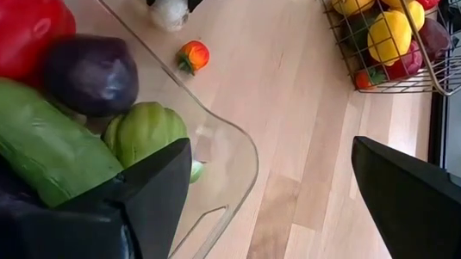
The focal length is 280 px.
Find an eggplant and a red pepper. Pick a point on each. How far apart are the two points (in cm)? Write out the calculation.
Eggplant: at (90, 74), depth ~ 19.0 cm
Red pepper: at (11, 22), depth ~ 18.9 cm
Offset in the image plane ~ 6.4 cm
Depth offset = 19.0 - 18.9 = 0.1 cm
Straight-line distance = sqrt(offset in the image plane**2 + depth offset**2) = sqrt(6.4**2 + 0.1**2) = 6.4 cm
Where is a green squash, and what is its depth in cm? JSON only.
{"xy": [144, 132], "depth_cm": 22.3}
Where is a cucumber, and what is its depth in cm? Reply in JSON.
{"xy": [34, 140], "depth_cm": 17.2}
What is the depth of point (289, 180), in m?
0.344
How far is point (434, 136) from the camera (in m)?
0.482
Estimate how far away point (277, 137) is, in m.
0.348
